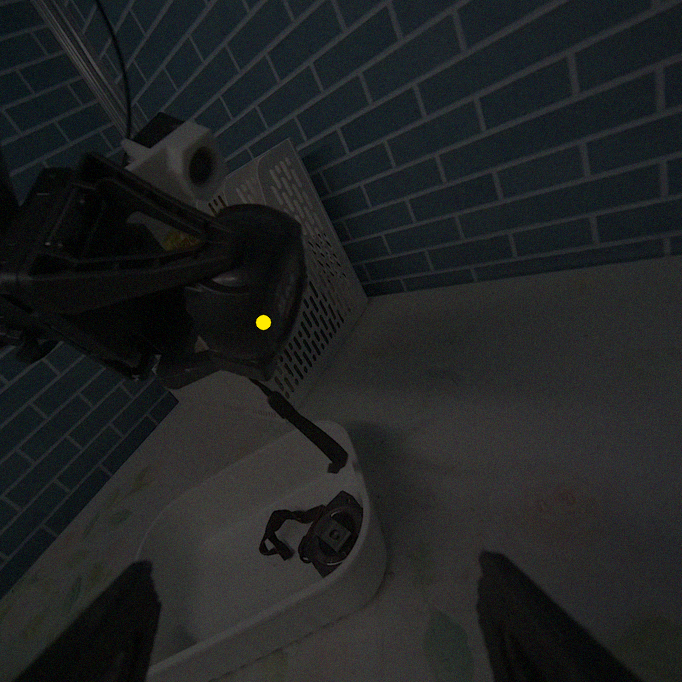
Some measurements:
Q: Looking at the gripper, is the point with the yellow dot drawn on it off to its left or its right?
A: Left
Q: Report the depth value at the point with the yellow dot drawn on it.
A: 6.4 inches
